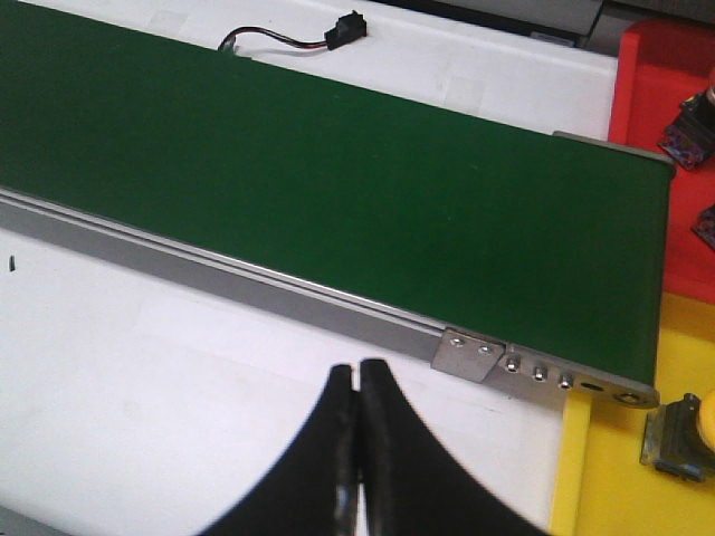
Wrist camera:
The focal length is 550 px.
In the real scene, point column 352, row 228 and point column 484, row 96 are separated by 21 centimetres, point to point.
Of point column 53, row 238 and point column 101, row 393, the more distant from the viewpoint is point column 53, row 238.
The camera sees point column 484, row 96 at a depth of 47 centimetres.
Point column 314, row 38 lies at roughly 50 centimetres from the camera.
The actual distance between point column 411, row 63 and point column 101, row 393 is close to 36 centimetres.
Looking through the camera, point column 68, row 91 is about 38 centimetres away.
